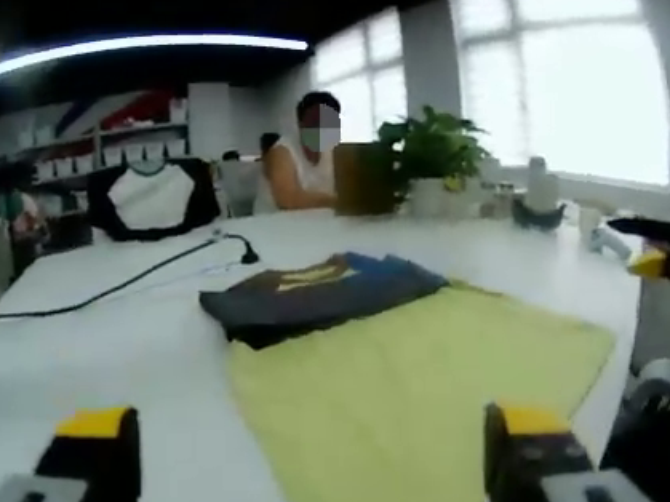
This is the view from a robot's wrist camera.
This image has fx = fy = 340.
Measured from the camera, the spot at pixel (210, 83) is 4657 mm away.
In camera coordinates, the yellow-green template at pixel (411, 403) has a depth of 228 mm.
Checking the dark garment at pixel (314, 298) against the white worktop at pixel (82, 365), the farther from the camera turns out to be the dark garment.
